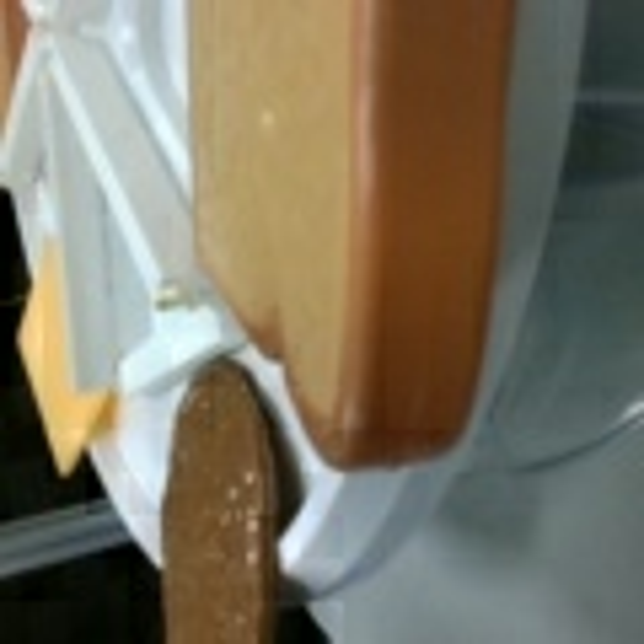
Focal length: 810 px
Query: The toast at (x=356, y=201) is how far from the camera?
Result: The camera is 66 millimetres from the toast at (x=356, y=201).
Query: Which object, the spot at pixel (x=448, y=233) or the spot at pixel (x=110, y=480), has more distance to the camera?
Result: The spot at pixel (x=110, y=480) is farther.
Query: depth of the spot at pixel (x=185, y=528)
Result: I'd say 183 millimetres.
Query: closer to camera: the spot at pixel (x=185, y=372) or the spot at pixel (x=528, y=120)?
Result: That's the spot at pixel (x=528, y=120).
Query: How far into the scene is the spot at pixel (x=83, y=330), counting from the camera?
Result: Somewhere near 210 millimetres.
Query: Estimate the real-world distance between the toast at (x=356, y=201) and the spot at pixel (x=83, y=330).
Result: Just about 159 millimetres.
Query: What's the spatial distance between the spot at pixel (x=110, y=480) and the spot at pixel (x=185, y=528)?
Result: ~79 millimetres
